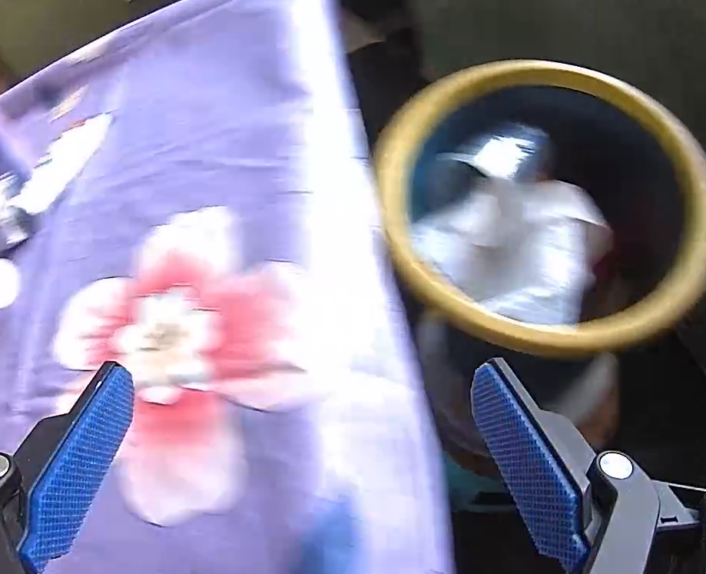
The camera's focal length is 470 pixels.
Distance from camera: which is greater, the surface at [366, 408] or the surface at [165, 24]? surface at [165, 24]
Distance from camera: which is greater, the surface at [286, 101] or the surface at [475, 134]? surface at [475, 134]
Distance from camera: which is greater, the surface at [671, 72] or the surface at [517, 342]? surface at [671, 72]
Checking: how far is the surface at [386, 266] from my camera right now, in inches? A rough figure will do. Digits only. 10
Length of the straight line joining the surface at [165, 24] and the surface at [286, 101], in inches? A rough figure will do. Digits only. 9
